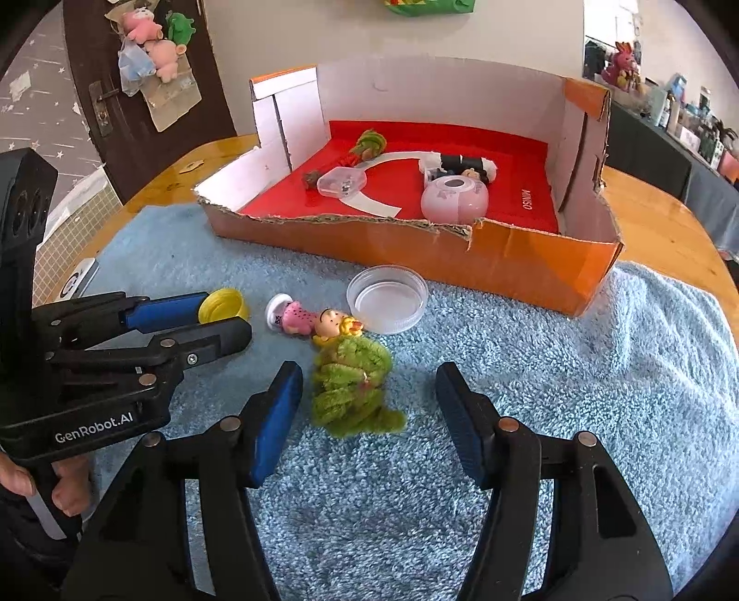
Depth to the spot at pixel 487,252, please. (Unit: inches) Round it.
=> That's 5 in.
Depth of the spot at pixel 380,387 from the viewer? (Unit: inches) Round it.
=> It's 5 in away.
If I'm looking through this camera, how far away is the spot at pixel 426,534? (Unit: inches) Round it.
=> 3 in.
